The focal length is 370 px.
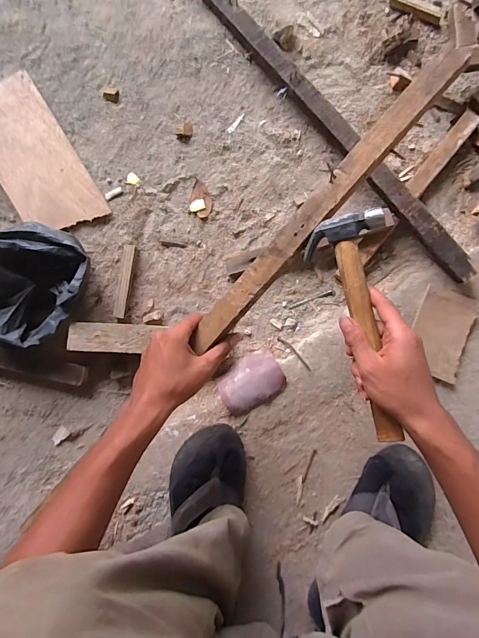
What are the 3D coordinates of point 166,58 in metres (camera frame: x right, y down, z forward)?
(-0.125, -0.450, 0.628)

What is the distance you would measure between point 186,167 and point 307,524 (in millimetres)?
594

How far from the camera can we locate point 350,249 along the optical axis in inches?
16.03

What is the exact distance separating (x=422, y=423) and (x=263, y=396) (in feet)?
0.847

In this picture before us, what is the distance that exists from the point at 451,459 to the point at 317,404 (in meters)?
0.244

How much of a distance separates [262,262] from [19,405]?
0.463m

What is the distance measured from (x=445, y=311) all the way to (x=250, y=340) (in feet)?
0.980

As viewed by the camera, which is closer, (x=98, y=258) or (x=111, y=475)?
(x=111, y=475)

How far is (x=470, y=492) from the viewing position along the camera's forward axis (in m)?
0.339

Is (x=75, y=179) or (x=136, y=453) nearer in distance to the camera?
(x=136, y=453)

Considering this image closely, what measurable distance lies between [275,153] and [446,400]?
1.545ft

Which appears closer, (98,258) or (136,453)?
(136,453)

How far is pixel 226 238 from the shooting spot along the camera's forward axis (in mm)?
617

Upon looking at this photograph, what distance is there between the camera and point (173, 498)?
556 mm

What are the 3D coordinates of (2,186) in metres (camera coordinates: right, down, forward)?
(-0.390, -0.220, 0.621)

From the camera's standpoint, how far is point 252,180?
2.013 feet

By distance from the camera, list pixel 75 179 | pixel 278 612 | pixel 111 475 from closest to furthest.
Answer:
pixel 111 475
pixel 278 612
pixel 75 179

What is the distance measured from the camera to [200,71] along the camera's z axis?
623 mm

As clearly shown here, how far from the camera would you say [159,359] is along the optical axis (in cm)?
41.4

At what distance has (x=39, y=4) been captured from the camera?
64.9 cm

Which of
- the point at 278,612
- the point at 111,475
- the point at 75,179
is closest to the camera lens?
the point at 111,475

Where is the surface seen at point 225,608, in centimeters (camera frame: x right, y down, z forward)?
(-1.4, 33.0, 44.4)

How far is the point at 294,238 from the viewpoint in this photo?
1.394ft
